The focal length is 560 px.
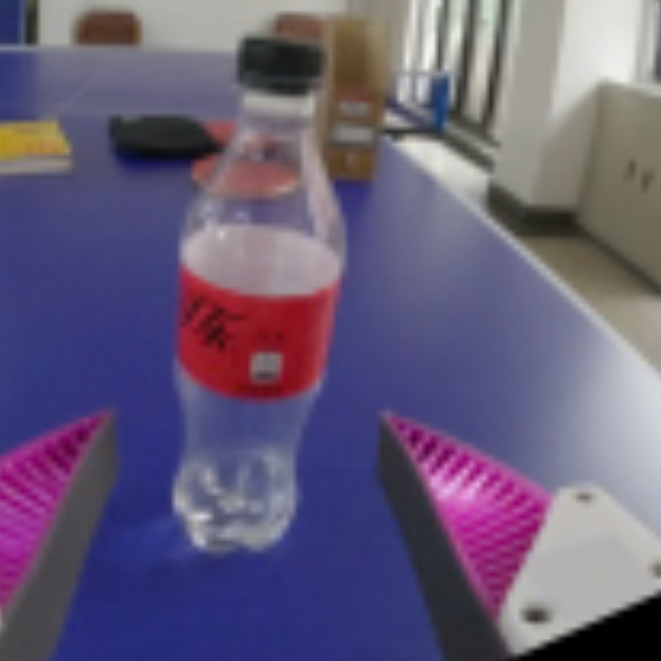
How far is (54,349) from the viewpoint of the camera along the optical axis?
1.284 feet

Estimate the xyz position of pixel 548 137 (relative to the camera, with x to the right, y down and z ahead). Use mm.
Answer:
(1288, -1027, 2921)

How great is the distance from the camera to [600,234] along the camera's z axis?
3.050 meters

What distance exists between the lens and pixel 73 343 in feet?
1.328

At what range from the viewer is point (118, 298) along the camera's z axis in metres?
0.474

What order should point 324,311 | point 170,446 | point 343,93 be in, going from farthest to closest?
point 343,93
point 170,446
point 324,311

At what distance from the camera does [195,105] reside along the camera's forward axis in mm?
1271

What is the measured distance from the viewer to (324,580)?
0.272 metres

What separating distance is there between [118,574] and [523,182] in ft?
10.935

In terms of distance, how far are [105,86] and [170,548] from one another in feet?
4.860

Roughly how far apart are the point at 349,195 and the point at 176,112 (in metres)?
0.607

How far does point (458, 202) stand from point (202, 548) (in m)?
0.707

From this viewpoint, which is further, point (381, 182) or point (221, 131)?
point (221, 131)

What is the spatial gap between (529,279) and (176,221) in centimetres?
42.5

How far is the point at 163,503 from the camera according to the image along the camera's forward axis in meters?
0.297

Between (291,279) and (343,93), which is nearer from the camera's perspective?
(291,279)

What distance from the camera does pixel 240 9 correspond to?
557.6 centimetres

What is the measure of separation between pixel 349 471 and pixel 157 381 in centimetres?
15.0

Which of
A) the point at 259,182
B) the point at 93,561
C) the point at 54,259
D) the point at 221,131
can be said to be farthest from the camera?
the point at 221,131

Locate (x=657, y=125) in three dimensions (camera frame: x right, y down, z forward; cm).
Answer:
(176.7, -94.1, 243.0)

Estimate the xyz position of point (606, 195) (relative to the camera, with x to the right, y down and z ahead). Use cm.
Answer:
(164.2, -69.0, 293.8)

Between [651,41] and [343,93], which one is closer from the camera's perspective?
[343,93]

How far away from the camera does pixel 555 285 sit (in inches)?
24.53
